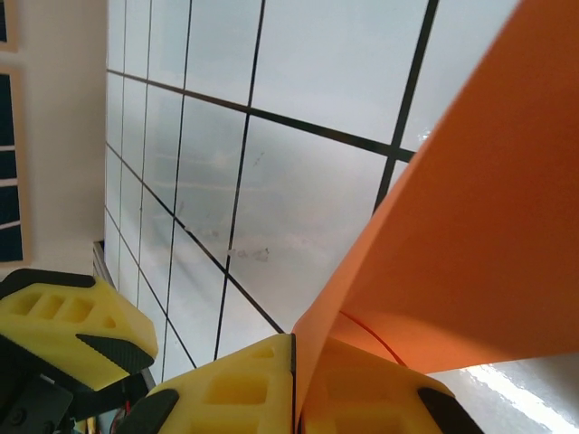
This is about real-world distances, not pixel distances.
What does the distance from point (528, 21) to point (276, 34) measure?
0.370 ft

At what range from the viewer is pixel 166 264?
0.323 meters

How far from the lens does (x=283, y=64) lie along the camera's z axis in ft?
0.543

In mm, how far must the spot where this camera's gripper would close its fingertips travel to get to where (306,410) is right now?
35

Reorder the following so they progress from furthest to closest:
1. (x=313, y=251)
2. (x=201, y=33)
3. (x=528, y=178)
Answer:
(x=201, y=33)
(x=313, y=251)
(x=528, y=178)

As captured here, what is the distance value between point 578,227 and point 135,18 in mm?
416

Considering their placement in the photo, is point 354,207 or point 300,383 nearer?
point 300,383

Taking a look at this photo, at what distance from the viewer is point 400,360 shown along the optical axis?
11.9 centimetres

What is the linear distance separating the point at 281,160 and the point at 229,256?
3.11 inches

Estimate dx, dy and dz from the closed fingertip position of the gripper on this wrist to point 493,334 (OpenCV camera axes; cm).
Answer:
(5.3, -0.4, 0.2)

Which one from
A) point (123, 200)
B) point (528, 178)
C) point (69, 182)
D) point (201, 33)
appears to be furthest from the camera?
point (69, 182)

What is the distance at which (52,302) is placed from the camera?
5.46 inches

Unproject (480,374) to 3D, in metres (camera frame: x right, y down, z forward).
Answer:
(0.054, 0.043, 0.100)

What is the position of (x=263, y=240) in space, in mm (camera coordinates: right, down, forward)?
(-13, 10, 188)

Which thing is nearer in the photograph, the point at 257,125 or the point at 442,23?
the point at 442,23

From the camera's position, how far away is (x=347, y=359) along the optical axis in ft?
0.243

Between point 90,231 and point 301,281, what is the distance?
2.047ft

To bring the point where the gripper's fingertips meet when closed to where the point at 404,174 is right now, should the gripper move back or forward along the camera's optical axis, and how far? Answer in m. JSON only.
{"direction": "forward", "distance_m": 0.022}

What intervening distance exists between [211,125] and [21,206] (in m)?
0.531

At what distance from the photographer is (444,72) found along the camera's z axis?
103 millimetres

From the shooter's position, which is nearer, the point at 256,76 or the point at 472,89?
the point at 472,89

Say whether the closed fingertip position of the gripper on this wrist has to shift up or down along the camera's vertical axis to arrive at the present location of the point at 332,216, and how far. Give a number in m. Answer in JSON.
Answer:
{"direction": "up", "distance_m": 0.036}

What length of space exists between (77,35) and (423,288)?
2.097 ft

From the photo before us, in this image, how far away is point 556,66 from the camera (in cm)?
8.1

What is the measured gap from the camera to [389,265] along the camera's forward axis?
121 millimetres

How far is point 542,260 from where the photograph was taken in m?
0.085

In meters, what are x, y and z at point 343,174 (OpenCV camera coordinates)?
(0.021, -0.018, 0.139)
